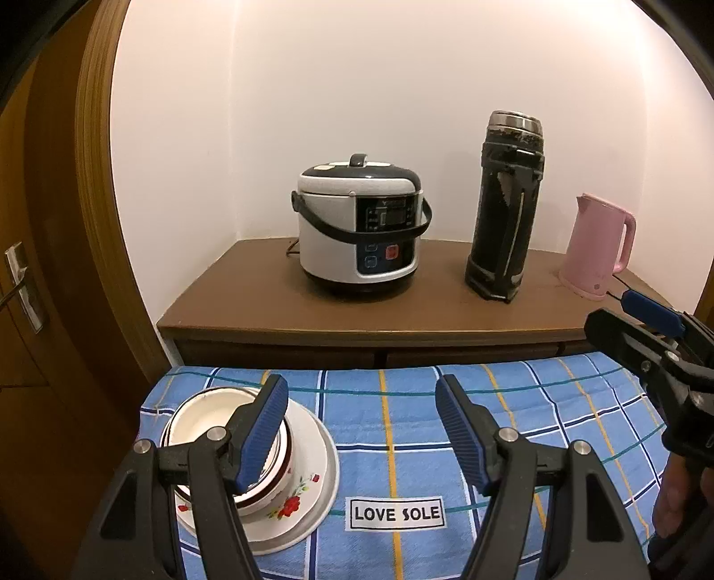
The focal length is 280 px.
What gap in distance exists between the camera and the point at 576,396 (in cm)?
30.6

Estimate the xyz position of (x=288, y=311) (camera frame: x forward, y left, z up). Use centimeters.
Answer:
(41.4, 11.0, -0.8)

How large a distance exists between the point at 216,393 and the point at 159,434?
15.5 cm

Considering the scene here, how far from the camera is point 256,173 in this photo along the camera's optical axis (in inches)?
24.42

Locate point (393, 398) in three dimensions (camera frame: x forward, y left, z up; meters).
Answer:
(0.329, -0.043, -0.117)

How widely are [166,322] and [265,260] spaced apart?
0.884 ft

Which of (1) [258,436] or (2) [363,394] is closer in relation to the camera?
(1) [258,436]

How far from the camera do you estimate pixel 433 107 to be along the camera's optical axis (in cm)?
52.8

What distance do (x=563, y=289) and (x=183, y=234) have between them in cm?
82.9

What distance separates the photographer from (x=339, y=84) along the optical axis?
50.1 centimetres

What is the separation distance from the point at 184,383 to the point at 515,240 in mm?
550

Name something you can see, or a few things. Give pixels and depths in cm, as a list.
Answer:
- white label reading LOVE SOLE (397, 513): 20.5 cm
- white plate (308, 491): 20.0 cm
- blue checked cloth (402, 446): 27.2 cm
- brown wooden bench (402, 308): 42.8 cm
- tall black flask (507, 210): 36.8 cm
- white bowl (197, 413): 19.9 cm

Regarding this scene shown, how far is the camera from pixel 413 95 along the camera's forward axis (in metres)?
0.513

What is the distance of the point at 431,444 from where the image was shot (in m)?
0.272

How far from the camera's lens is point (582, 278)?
0.470 meters

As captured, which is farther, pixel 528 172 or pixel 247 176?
pixel 247 176

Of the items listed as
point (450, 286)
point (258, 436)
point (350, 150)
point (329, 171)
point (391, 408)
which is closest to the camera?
point (258, 436)

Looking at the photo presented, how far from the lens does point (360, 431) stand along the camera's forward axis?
0.289 metres
